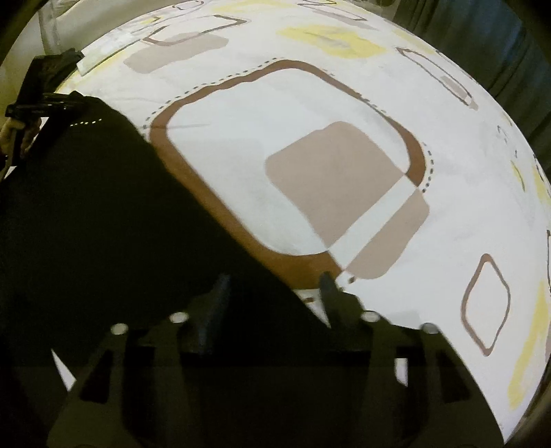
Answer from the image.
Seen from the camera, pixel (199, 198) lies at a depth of 15.5 cm.
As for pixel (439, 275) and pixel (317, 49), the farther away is pixel (317, 49).
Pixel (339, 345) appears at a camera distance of 6.9 cm.
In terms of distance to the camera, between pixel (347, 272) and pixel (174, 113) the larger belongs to pixel (174, 113).
